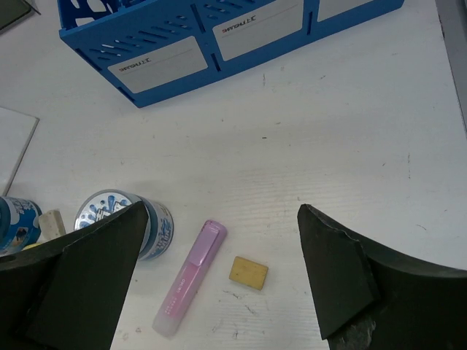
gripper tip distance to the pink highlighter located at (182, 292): 17 cm
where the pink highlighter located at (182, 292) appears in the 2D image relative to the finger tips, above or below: below
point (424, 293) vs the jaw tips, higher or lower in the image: lower
